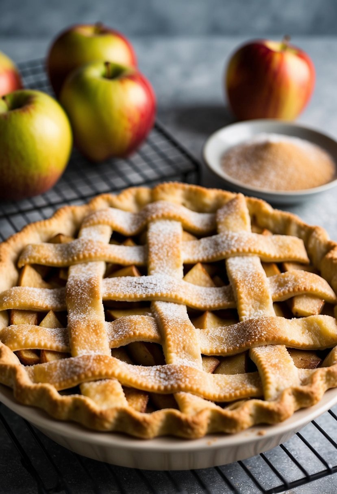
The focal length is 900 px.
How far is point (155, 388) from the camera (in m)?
0.547
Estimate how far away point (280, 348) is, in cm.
57.2
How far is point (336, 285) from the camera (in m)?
0.619
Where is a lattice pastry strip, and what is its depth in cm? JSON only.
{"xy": [257, 304], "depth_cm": 60.0}
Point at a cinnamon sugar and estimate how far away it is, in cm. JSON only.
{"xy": [279, 163], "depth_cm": 78.5}
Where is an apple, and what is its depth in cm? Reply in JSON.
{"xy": [108, 109], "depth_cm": 78.4}
